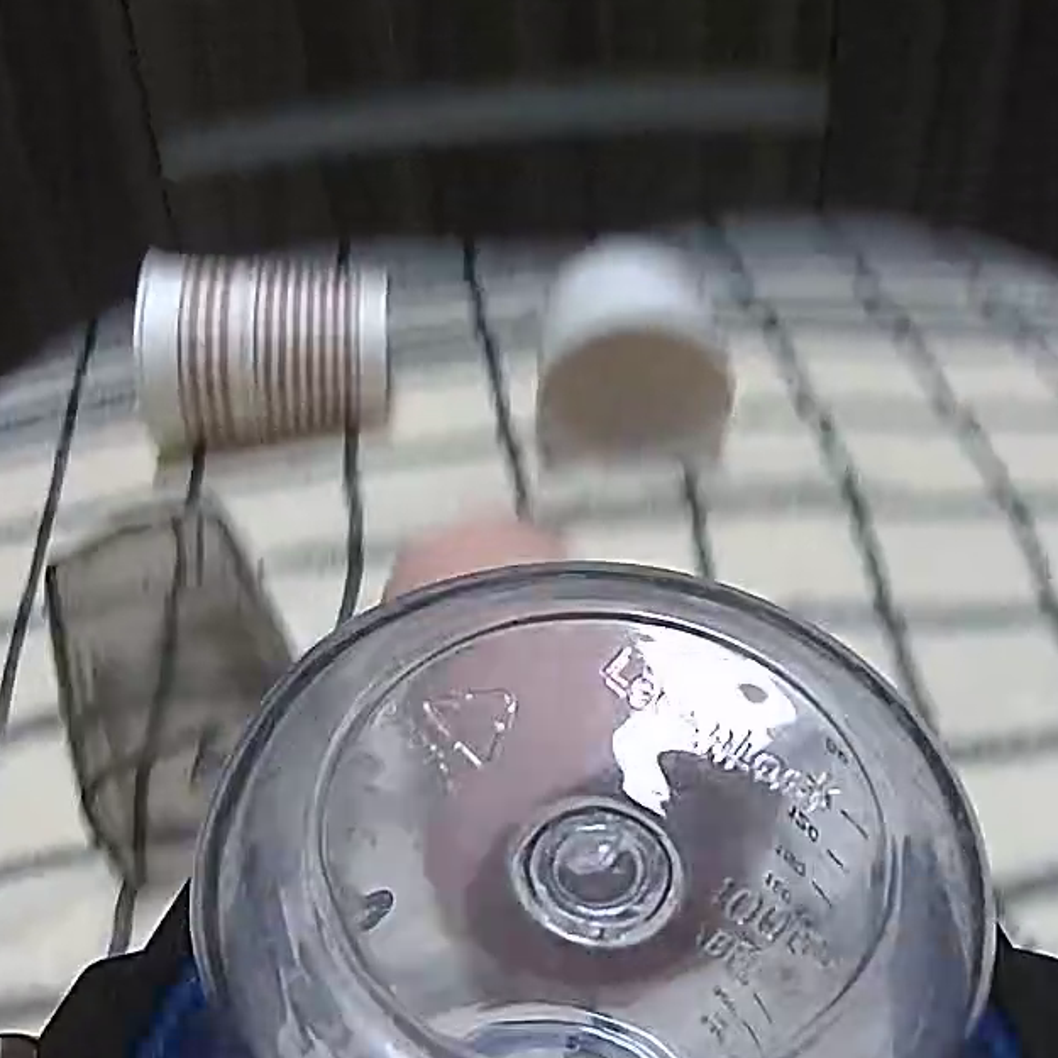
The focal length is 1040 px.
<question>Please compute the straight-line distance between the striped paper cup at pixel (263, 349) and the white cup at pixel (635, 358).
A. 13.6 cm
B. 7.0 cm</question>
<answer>A</answer>
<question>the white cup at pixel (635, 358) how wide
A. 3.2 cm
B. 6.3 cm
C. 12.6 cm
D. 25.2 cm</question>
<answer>B</answer>
